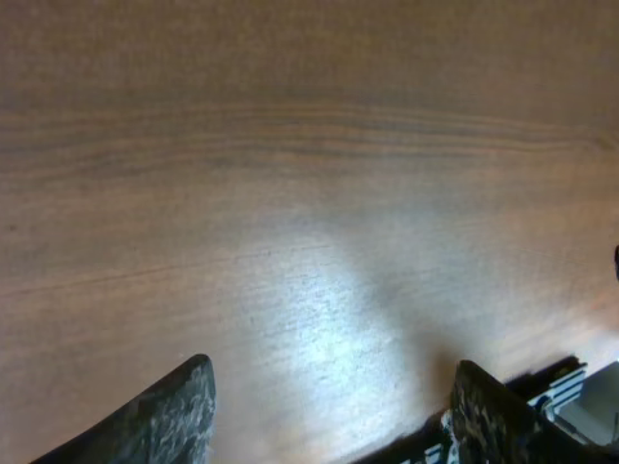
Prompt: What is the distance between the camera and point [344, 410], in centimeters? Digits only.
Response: 39.8

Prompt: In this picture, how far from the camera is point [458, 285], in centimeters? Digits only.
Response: 42.1

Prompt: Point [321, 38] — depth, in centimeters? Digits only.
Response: 27.5

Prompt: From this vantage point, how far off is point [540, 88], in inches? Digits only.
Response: 15.3

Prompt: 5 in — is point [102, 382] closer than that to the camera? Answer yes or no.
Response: No

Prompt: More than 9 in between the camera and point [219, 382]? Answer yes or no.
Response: Yes

